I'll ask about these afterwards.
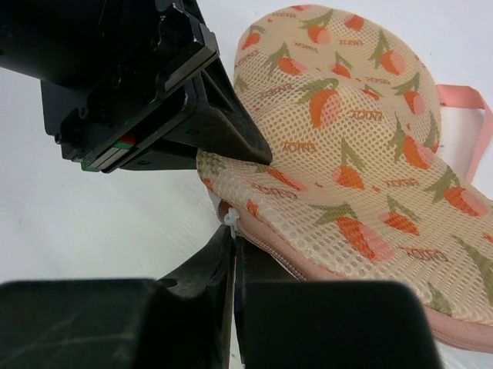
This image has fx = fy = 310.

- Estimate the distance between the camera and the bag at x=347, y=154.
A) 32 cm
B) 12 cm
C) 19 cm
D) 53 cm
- C
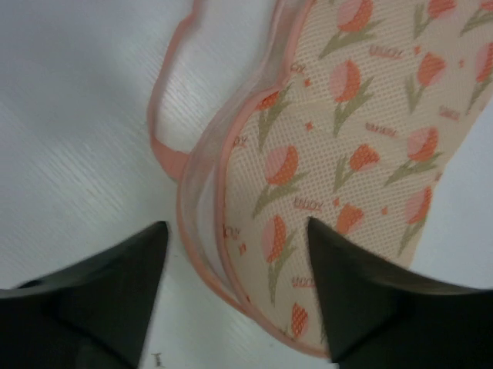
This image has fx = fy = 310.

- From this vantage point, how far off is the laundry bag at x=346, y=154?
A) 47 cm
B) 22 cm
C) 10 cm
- B
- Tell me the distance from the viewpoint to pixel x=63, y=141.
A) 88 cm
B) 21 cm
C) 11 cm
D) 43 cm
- B
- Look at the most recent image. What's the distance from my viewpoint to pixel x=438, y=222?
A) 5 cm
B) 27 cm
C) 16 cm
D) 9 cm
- B
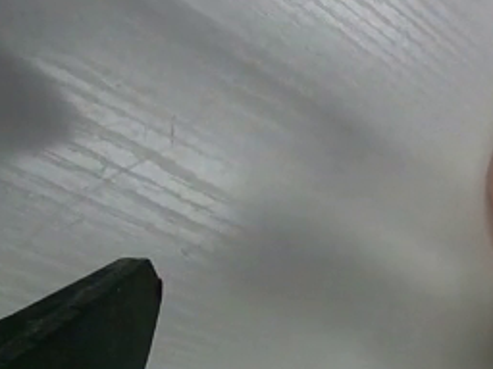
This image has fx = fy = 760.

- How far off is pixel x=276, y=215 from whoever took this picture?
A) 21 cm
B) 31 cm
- A
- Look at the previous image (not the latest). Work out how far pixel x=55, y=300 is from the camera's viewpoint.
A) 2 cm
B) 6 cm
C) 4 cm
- B
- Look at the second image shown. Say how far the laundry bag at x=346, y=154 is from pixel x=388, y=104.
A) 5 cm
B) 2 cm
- A
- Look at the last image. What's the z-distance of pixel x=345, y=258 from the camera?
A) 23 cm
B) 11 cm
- A
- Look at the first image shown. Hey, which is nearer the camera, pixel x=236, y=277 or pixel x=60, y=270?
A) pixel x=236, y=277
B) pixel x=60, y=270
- A
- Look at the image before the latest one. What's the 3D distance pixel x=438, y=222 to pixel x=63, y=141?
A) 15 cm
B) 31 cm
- B
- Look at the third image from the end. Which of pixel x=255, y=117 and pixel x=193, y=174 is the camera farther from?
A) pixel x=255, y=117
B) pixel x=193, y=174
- B
